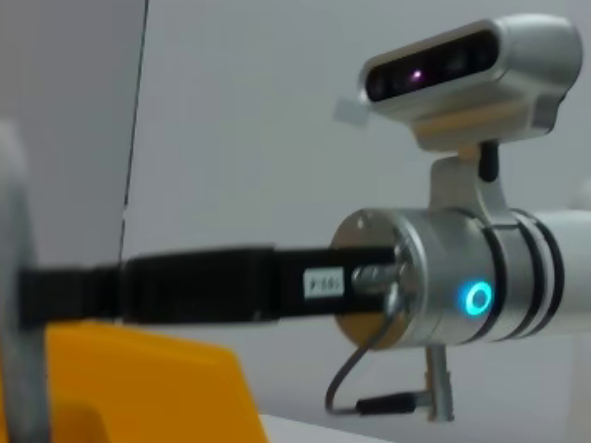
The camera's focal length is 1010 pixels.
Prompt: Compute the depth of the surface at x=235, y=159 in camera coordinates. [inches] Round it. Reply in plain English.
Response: 35 in from the camera.

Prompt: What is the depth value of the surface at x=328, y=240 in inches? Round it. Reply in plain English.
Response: About 34 in from the camera.

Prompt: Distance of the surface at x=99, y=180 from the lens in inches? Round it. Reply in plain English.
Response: 34 in, roughly.

